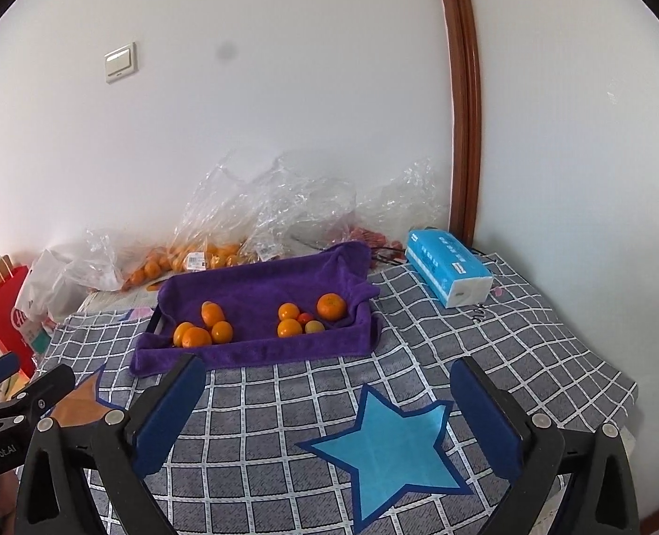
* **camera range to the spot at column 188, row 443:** 244 millimeters
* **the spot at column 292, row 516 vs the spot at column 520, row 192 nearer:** the spot at column 292, row 516
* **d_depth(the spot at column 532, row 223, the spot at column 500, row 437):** 412 millimeters
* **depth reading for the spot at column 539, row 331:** 339 millimeters
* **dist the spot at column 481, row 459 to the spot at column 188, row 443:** 307 millimeters
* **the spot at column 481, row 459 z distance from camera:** 209 millimeters
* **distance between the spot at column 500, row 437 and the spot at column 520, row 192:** 594 millimeters
